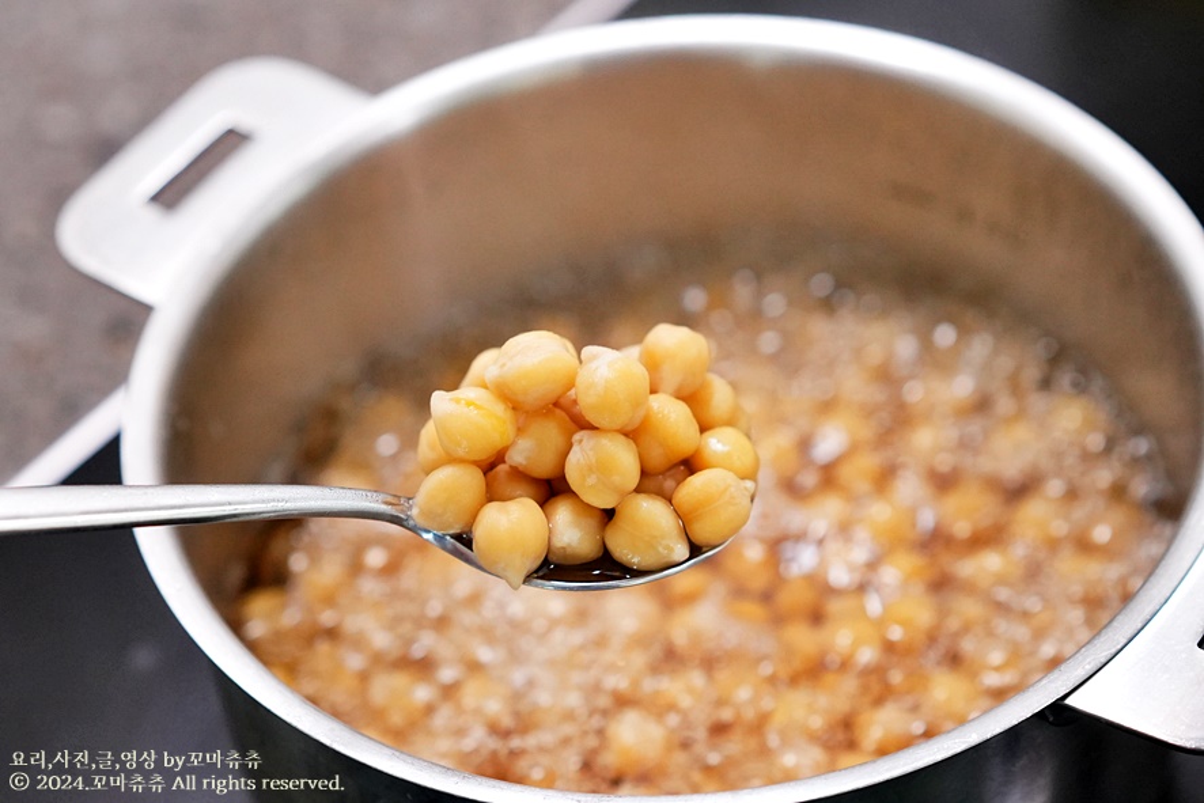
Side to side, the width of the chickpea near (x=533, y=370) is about 1.4 centimeters.
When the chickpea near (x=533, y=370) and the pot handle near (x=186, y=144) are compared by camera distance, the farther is the pot handle.
